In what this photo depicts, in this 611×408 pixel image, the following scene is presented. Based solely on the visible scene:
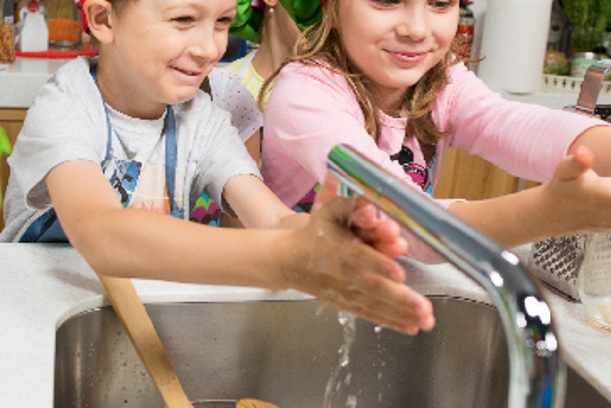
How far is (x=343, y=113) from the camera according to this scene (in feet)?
3.68

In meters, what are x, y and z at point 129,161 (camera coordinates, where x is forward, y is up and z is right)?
(1.17, 0.06, -0.25)

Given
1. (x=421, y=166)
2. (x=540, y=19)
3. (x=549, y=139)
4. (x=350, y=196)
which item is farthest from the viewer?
(x=540, y=19)

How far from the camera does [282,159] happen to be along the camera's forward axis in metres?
1.30

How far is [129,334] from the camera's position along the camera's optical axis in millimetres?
860

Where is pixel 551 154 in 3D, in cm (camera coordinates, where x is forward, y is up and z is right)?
(107, 6, 31)

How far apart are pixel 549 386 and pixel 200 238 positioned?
43 cm

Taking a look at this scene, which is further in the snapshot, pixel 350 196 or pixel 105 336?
pixel 105 336

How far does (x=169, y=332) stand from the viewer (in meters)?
0.93

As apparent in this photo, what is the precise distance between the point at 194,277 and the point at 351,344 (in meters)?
0.25

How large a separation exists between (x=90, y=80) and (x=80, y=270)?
0.33 meters

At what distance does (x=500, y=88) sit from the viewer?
2547 mm

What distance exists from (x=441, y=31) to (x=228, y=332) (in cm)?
50

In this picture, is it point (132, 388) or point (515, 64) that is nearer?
point (132, 388)

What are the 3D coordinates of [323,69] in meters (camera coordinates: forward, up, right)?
(1.19, 0.19, 0.02)

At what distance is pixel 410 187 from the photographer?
0.49 metres

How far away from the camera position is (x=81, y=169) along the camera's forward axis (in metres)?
0.94

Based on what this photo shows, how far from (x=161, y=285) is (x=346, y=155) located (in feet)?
1.47

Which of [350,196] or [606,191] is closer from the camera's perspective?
[350,196]

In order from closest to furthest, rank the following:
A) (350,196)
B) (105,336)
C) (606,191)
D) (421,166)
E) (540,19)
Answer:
(350,196)
(606,191)
(105,336)
(421,166)
(540,19)

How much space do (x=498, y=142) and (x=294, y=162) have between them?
0.31 meters

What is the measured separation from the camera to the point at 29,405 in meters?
0.67

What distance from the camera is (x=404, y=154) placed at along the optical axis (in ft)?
4.16
